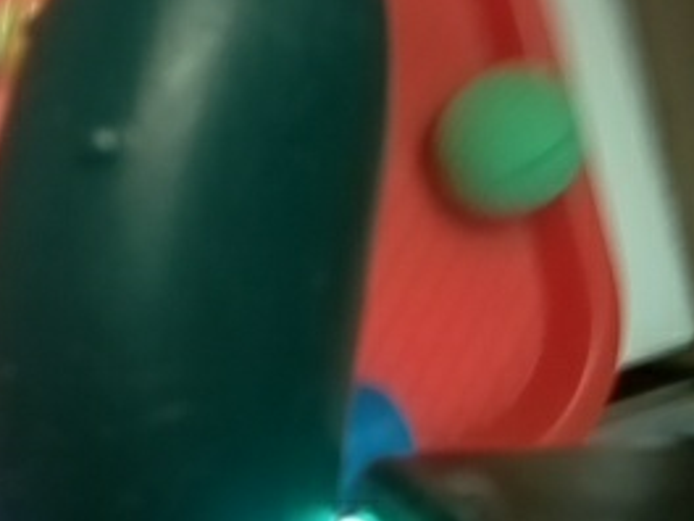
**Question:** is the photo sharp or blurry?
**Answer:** it's blurry, with soft edges on everything.

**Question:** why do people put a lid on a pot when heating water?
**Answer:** it keeps the heat in so the water boils faster.

**Question:** Depth to the smooth dark green plastic pickle at [169, 348], please. (Unit: centimetres) Just the number.
**Answer:** 6.8

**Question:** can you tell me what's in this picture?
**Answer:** a big, smooth dark green object fills the left side, with a green ball on a red tray to the right and a bit of something blue near the bottom.

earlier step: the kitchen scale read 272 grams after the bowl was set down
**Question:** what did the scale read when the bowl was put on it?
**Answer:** 272 grams

**Question:** depth from camera for the point at [156, 390]
(Unit: centimetres) Just the number.
**Answer:** 6.8

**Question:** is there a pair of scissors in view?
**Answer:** no, i don't see any scissors in the picture.

